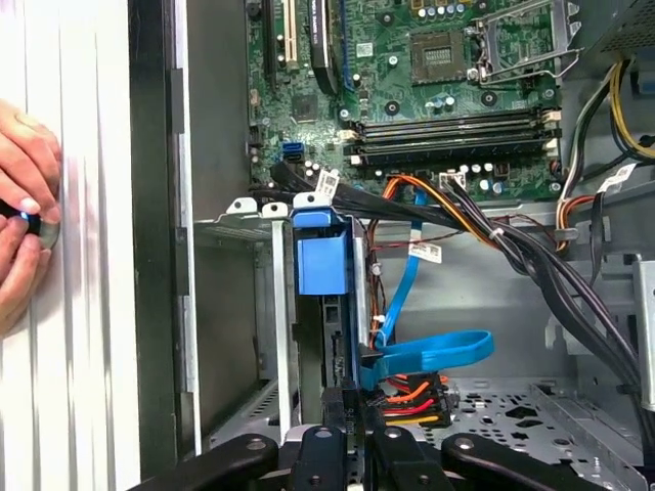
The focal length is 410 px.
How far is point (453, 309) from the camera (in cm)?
33.4
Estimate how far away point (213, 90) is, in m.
0.26
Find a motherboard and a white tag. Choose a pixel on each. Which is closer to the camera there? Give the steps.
Motherboard: pixel (372, 91), depth ≈ 33.1 cm
White tag: pixel (426, 251), depth ≈ 27.8 cm
Compare the depths: 27.8 < 33.1
Closer: white tag
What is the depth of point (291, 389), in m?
0.20
